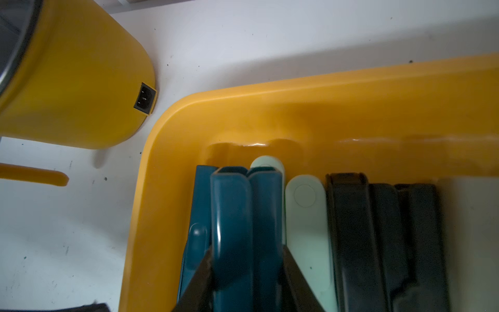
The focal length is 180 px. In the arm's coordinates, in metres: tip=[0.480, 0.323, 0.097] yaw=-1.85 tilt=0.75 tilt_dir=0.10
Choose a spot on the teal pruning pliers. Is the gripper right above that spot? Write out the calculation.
Teal pruning pliers: at (242, 216)
Spot straight below the gripper: (249, 253)
Gap right in the picture ≈ 0.008 m, after correcting for the viewing angle (in raw pixels, the point is left of the landing spot)
Gap up in the picture ≈ 0.021 m
Picture right, in the arm's axes = (cos(yaw), sin(yaw)) = (cos(-1.85), sin(-1.85)) = (-0.276, -0.961)
Picture up, in the arm's axes = (-sin(yaw), cos(yaw)) = (0.961, -0.276)
Move = gap right · picture right + gap up · picture up = 0.008 · (-0.276, -0.961) + 0.021 · (0.961, -0.276) = (0.018, -0.013) m
Target = tip + move = (0.480, 0.323) + (0.018, -0.013) = (0.498, 0.310) m
Distance to move = √(0.018² + (-0.013)²) = 0.022 m
Lined up (within 0.02 m)? 0.022 ≥ 0.02, so no
